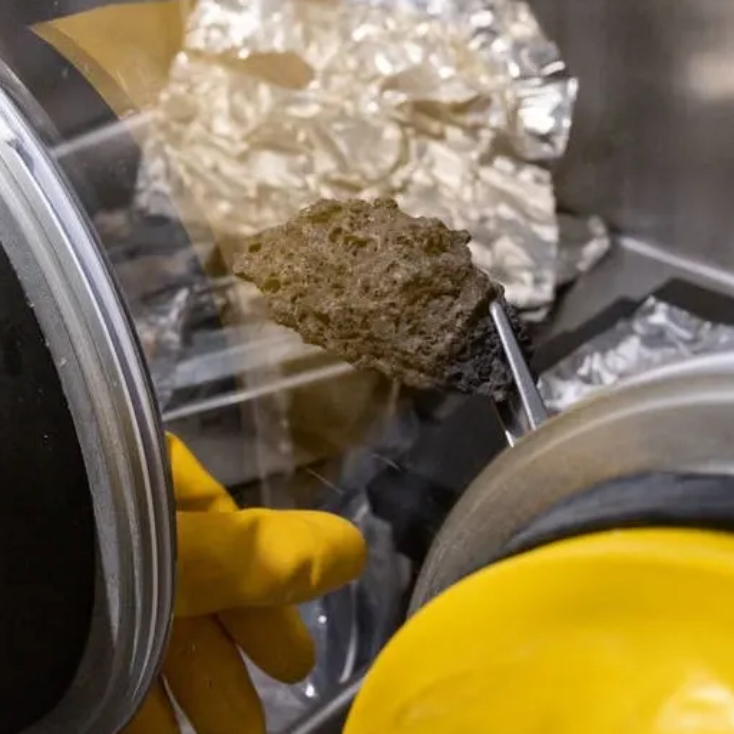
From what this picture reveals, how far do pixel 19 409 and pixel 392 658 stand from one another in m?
0.14

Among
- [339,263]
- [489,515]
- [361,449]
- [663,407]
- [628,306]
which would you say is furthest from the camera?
[628,306]

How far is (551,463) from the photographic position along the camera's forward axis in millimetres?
356

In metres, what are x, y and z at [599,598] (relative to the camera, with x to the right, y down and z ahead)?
(0.06, 0.06, 0.31)

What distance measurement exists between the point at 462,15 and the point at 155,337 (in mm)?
377

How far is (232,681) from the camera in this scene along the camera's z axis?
0.54 metres

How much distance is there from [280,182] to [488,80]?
206mm

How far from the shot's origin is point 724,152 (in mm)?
792

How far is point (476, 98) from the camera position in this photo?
82 cm

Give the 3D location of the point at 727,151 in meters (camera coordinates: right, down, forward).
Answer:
(0.23, -0.14, 0.79)

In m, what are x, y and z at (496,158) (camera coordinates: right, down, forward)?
(0.09, -0.14, 0.80)

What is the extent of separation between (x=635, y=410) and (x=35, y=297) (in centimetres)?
19

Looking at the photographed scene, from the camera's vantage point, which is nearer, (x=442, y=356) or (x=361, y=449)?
(x=442, y=356)

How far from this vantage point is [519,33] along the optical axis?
0.84m

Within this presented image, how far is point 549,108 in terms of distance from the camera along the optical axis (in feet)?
2.69

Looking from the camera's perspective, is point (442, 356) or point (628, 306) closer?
point (442, 356)

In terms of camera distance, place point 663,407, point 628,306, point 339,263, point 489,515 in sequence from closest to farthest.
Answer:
point 663,407 < point 489,515 < point 339,263 < point 628,306

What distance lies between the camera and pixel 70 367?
398mm

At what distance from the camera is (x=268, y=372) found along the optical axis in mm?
574

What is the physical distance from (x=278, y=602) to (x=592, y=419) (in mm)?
209

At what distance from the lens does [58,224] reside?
0.40 m

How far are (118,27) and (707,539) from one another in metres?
0.60

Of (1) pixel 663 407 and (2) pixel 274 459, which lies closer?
(1) pixel 663 407
